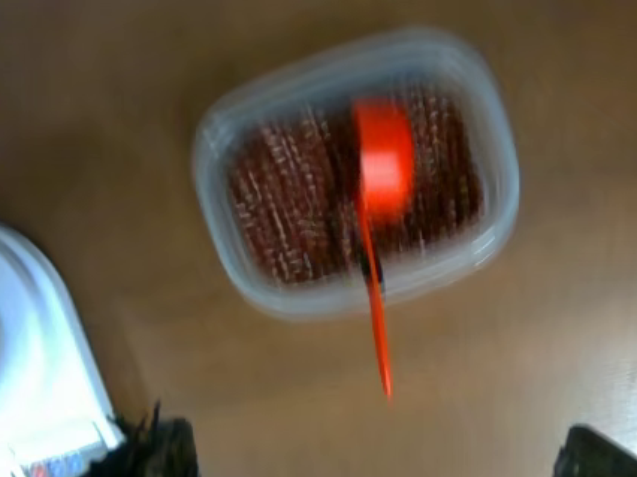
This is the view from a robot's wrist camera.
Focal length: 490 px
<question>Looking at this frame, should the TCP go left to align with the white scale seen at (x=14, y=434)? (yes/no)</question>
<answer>yes</answer>
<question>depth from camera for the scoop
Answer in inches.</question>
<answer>10.5</answer>
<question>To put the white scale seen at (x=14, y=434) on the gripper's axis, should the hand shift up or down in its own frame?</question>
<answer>down</answer>
